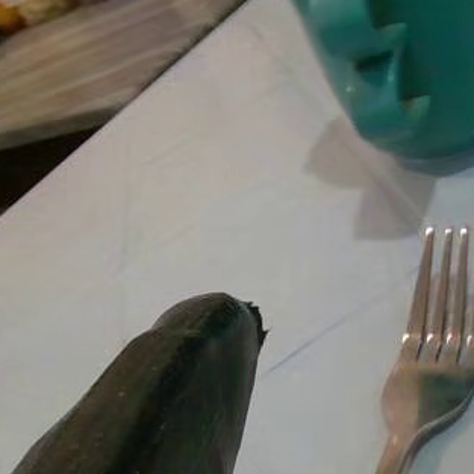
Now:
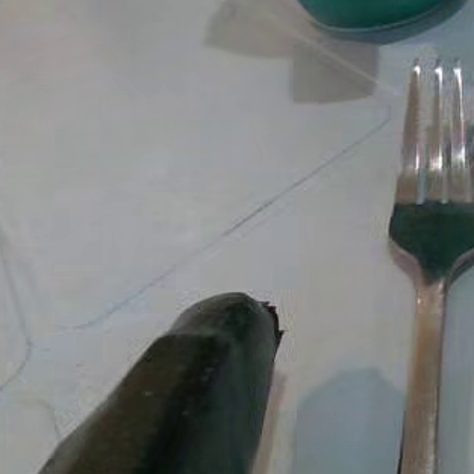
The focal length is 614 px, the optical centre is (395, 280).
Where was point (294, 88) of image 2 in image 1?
[357, 223]
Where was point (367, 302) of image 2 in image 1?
[352, 454]
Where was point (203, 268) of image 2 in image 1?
hidden
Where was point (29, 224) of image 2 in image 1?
hidden
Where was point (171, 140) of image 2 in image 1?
[255, 269]
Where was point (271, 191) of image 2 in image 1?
[313, 330]
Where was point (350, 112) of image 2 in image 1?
[394, 252]
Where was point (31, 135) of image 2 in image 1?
[164, 255]
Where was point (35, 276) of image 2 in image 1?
hidden
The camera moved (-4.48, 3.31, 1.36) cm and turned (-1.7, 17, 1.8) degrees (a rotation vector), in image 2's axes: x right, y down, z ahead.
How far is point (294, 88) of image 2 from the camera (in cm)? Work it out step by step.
Same point in image 1: (357, 223)
Lens distortion: small
Without the rotation = (357, 223) rotated by (1.7, -17, -1.8) degrees = (162, 204)
Parallax in x = 162 - 294 = -132 px
Pixels from centre = 162 - 395 = -233 px
Depth = (focal length * move right - pixels from centre * move ahead) / parallax = (614 * (-4.48) - (-233) * 1.36) / (-132) = (-2750.72 - (-316.88)) / (-132) = -2433.84 / (-132) = 18.4 cm
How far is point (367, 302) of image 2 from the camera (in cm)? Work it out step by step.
Same point in image 1: (352, 454)
Lens distortion: small
Without the rotation = (352, 454) rotated by (1.7, -17, -1.8) degrees = (166, 450)
Parallax in x = 166 - 367 = -201 px
Pixels from centre = 166 - 395 = -229 px
Depth = (focal length * move right - pixels from centre * move ahead) / parallax = (614 * (-4.48) - (-229) * 1.36) / (-201) = (-2750.72 - (-311.44)) / (-201) = -2439.28 / (-201) = 12.1 cm
